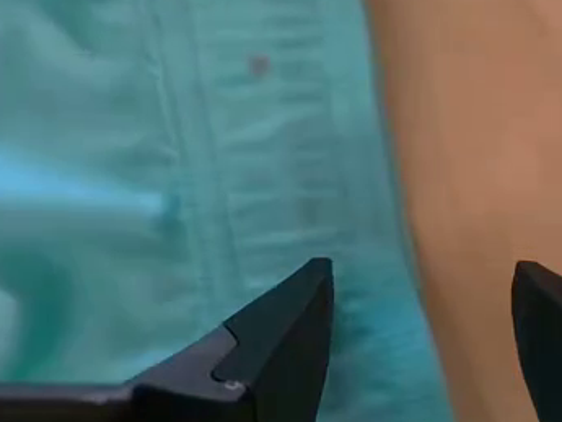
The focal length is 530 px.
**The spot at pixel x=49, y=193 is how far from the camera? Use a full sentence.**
The distance from the camera to the spot at pixel x=49, y=193 is 0.124 meters.

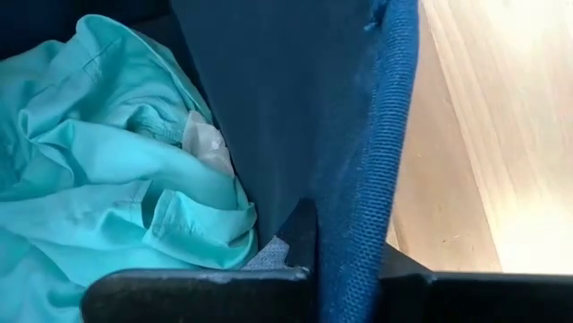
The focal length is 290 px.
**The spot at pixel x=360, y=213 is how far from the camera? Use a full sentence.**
The distance from the camera to the spot at pixel x=360, y=213 is 0.065 meters.

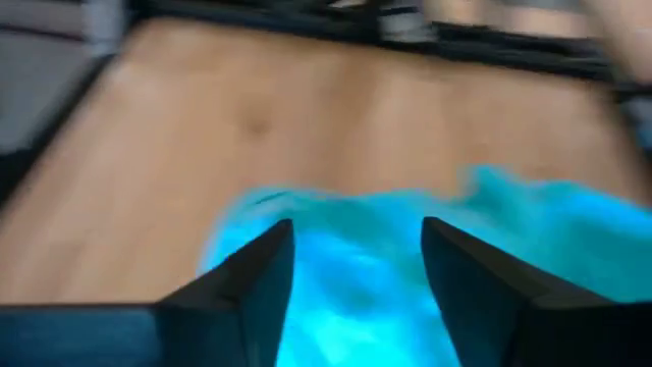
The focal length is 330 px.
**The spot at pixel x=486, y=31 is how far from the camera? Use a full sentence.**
The distance from the camera to the spot at pixel x=486, y=31 is 0.528 meters.

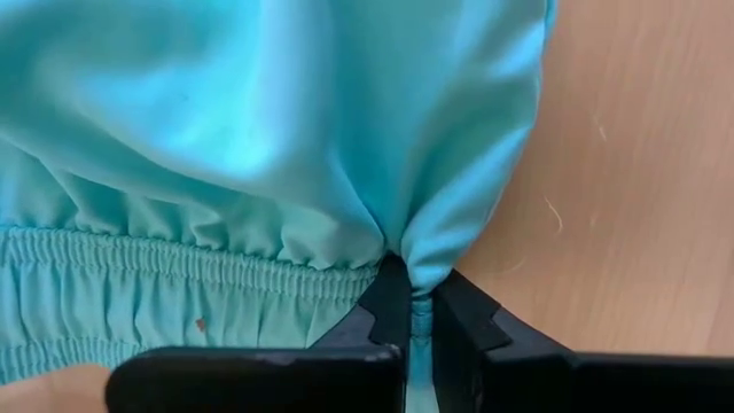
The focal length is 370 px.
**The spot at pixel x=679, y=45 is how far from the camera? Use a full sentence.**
The distance from the camera to the spot at pixel x=679, y=45 is 0.085 meters.

